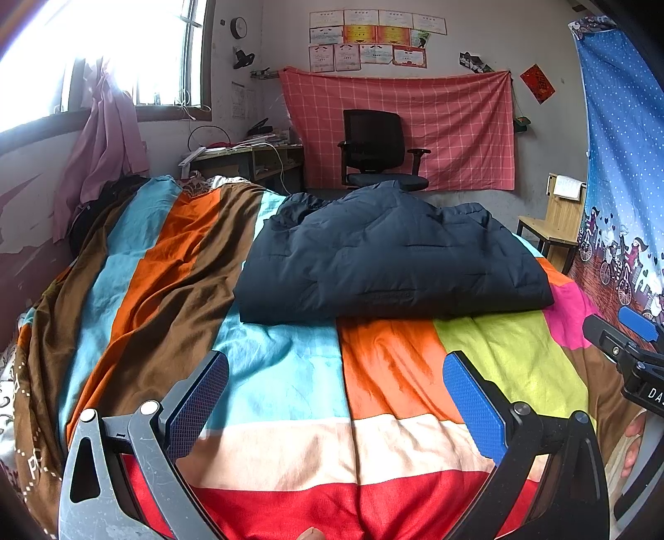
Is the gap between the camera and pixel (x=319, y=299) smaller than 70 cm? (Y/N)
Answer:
Y.
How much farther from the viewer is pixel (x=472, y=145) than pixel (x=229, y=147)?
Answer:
58.1 cm.
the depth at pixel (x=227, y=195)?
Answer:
73.7 cm.
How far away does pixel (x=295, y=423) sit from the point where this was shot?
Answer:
23.7 cm.
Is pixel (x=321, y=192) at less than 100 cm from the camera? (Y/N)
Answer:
N.
